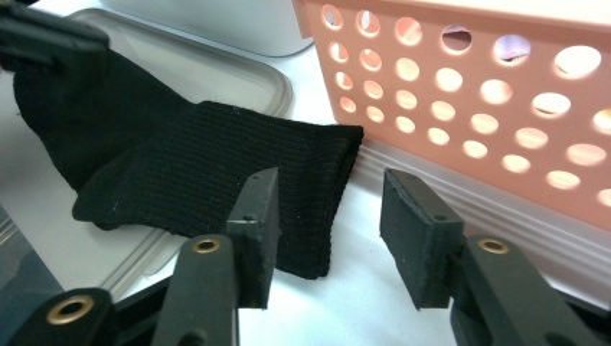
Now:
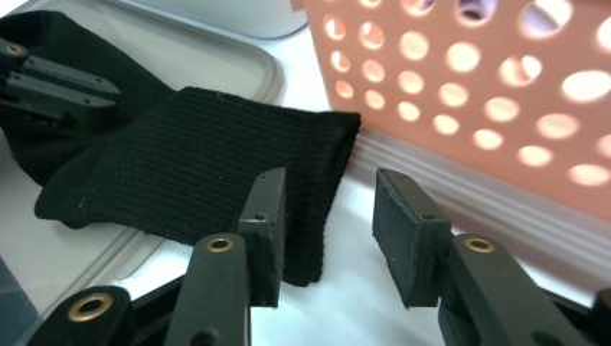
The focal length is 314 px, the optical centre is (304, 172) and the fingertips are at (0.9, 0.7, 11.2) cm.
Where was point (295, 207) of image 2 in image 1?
[306, 209]
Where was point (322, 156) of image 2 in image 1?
[328, 164]
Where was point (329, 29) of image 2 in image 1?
[333, 54]
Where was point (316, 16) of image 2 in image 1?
[322, 43]
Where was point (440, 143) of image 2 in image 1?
[434, 152]
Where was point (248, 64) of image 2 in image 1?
[260, 80]
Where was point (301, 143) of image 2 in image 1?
[310, 153]
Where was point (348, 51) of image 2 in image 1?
[350, 72]
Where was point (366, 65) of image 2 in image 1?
[367, 84]
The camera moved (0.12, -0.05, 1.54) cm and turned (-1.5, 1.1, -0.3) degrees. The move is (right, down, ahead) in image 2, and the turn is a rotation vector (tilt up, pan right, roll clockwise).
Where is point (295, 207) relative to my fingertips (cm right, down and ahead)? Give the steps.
In image 1: (306, 209)
Lens distortion: small
Without the rotation = (306, 209) rotated by (1.5, -1.1, 0.3) degrees = (300, 201)
Disparity in y = 201 - 207 = -6 px, too small to triangulate
Depth ≈ 10.5 cm
Right of the camera = (x - centre x) × depth / focal length = (295 - 304) × 10.5 / 314 = -0.3 cm
Down from the camera = (y - centre y) × depth / focal length = (207 - 172) × 10.5 / 314 = 1.2 cm
Offset = (right, down, depth) - fingertips = (-0.3, 1.2, 10.5) - (0.9, 0.7, 11.2) = (-1.2, 0.5, -0.7) cm
Between the fingers? yes
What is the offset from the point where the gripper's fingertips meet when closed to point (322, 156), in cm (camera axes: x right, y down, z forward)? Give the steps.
In image 1: (328, 164)
Lens distortion: small
Without the rotation = (328, 164) rotated by (1.5, -1.1, 0.3) degrees = (322, 156)
Disparity in x = 322 - 322 = 0 px, too small to triangulate
Depth ≈ 11.2 cm
Right of the camera = (x - centre x) × depth / focal length = (322 - 304) × 11.2 / 314 = 0.6 cm
Down from the camera = (y - centre y) × depth / focal length = (156 - 172) × 11.2 / 314 = -0.6 cm
Offset = (right, down, depth) - fingertips = (0.6, -0.6, 11.2) - (0.9, 0.7, 11.2) = (-0.3, -1.3, 0.0) cm
Between the fingers? maybe
